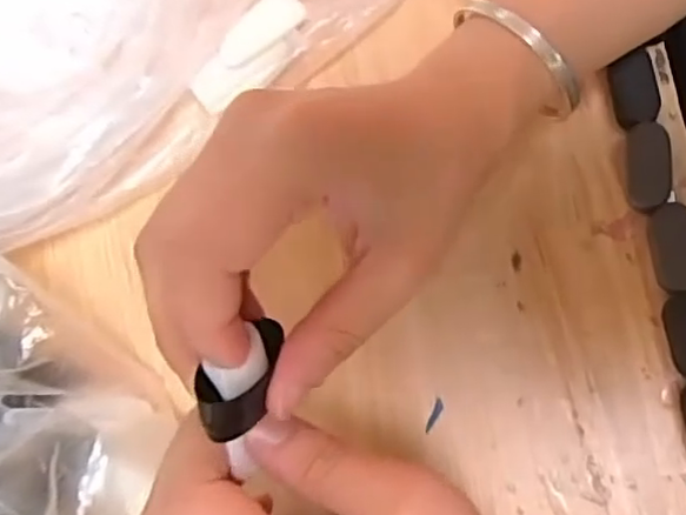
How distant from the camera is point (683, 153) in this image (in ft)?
1.01

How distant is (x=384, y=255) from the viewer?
214 mm

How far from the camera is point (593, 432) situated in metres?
0.30

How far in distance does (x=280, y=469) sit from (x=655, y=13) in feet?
0.73

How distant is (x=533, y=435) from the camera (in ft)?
1.00

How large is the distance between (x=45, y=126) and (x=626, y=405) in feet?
0.92

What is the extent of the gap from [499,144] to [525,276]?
3.84 inches

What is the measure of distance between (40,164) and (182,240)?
16.2 cm

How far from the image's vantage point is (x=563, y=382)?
0.31 meters

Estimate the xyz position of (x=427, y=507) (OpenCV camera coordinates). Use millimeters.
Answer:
(26, 70, 214)

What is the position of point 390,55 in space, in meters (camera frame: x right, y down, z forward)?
(0.024, -0.098, 0.352)

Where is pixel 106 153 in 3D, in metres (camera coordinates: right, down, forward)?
(-0.094, -0.045, 0.331)

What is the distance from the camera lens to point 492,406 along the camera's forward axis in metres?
0.31

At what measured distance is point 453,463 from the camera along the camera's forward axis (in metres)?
0.31

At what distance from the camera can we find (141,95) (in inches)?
13.05

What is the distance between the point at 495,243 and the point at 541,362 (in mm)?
55

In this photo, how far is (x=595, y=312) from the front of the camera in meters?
0.31

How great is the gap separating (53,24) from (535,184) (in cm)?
23.5
